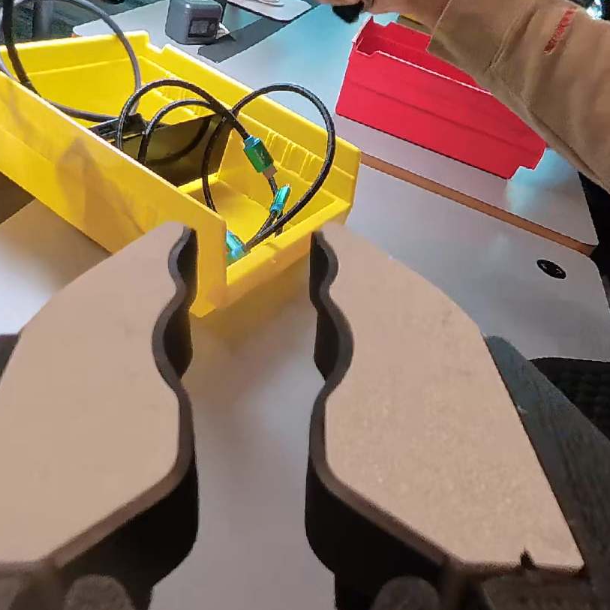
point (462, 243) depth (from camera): 706 mm
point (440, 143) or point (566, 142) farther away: point (440, 143)
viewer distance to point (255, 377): 447 mm
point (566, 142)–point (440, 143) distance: 388 mm
